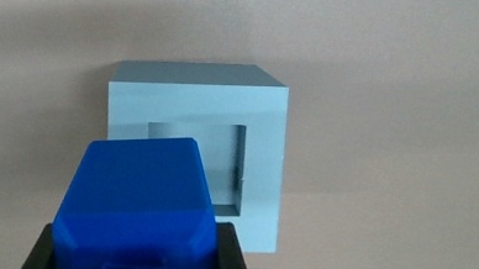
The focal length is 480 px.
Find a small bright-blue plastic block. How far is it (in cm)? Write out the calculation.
Position in the image: (133, 227)
Endpoints: (55, 256), (215, 250)
Size in the image = √((215 - 55)² + (256 - 250)²) = 160 px
Physical size ≈ 4.5 cm
Depth = focal length · physical size / size in the image = 480 · 4.5 / 160 = 13.5 cm
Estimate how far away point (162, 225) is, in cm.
13.3
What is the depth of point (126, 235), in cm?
13.2
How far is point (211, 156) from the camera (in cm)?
25.4
